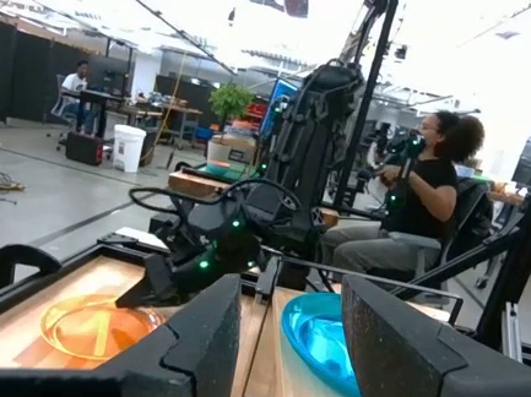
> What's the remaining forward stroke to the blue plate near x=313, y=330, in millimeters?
~191 mm
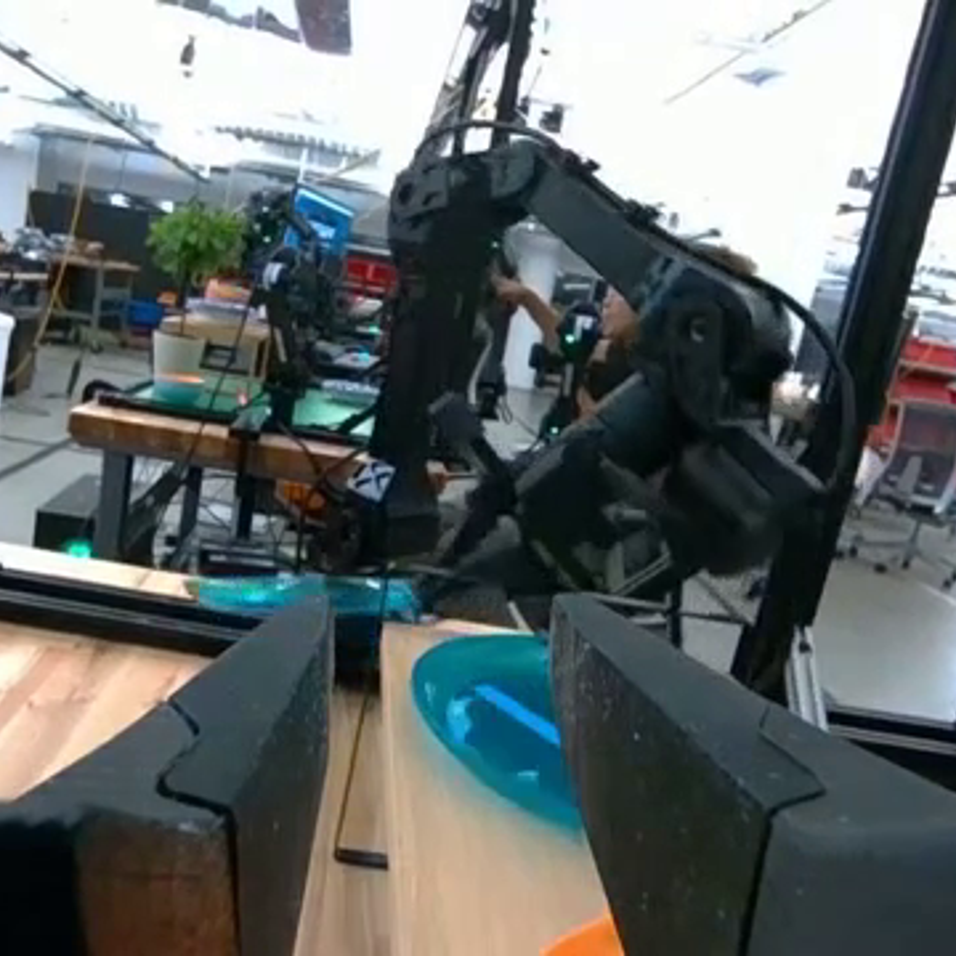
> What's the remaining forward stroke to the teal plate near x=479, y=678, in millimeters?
~238 mm
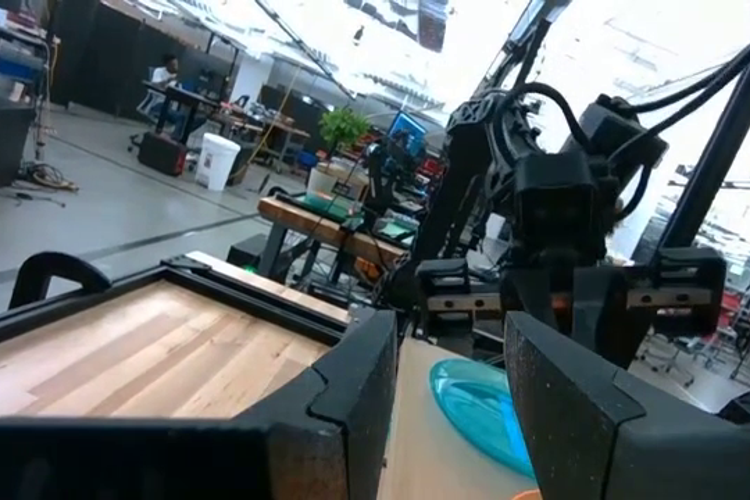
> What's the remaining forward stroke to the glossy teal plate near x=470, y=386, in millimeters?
~231 mm
